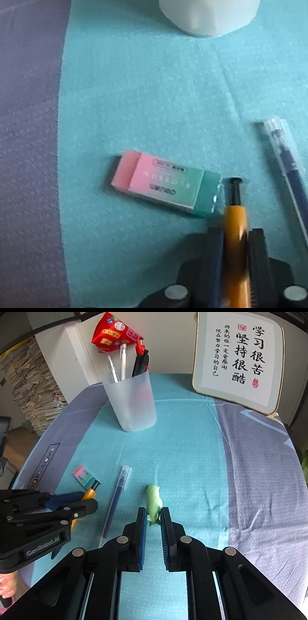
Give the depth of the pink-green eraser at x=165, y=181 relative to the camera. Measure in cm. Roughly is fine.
The pink-green eraser at x=165, y=181 lies at roughly 13 cm from the camera.

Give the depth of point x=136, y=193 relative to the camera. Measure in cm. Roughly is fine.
Point x=136, y=193 lies at roughly 13 cm from the camera.

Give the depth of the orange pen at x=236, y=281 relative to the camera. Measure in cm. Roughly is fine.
The orange pen at x=236, y=281 lies at roughly 10 cm from the camera.

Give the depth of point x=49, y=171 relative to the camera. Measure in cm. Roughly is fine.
Point x=49, y=171 lies at roughly 15 cm from the camera.

